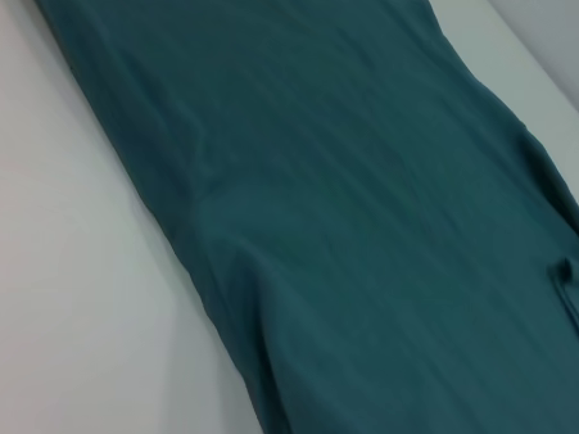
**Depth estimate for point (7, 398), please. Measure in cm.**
21.4 cm.

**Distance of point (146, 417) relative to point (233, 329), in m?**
0.054 m.

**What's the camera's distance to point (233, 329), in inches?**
11.1 in.

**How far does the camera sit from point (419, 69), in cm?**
66.6 cm.

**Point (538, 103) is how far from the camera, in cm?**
94.1 cm.

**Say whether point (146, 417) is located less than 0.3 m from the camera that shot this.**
Yes.

